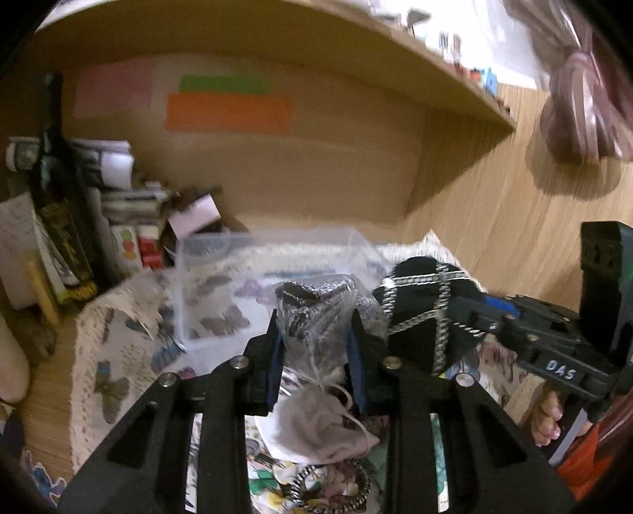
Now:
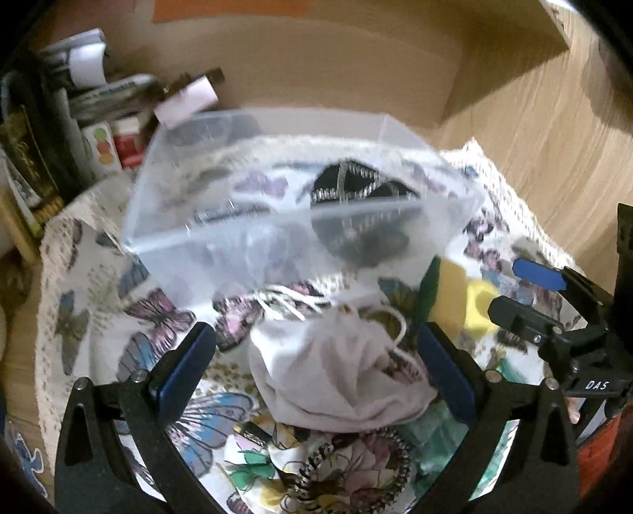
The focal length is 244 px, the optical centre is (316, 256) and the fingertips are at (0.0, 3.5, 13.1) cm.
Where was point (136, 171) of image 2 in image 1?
[160, 274]
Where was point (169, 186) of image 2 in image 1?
[185, 288]
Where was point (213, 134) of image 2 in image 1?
[217, 246]
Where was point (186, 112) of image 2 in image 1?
[195, 225]
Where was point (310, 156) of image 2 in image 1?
[292, 266]
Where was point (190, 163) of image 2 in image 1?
[199, 270]
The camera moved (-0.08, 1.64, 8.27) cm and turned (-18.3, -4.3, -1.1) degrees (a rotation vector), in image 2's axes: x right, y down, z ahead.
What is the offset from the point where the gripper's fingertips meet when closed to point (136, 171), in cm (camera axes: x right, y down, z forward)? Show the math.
In image 1: (160, 274)
Lens distortion: too large to triangulate
Depth by eye ~ 17.0 cm
Right of the camera ~ -16.8 cm
Down from the camera ~ -7.9 cm
Offset = (right, down, depth) - fingertips = (-16.8, -7.9, 17.0) - (0.0, 3.5, 13.1) = (-16.8, -11.4, 3.9) cm
Is that point where the fingertips would close? no
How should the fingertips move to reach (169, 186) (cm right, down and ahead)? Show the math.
In image 1: (185, 288)
Lens distortion: too large to triangulate
Depth by eye ~ 19.8 cm
Right of the camera ~ -14.2 cm
Down from the camera ~ -6.8 cm
Offset = (right, down, depth) - fingertips = (-14.2, -6.8, 19.8) - (0.0, 3.5, 13.1) = (-14.2, -10.3, 6.7) cm
Is that point where the fingertips would close? no
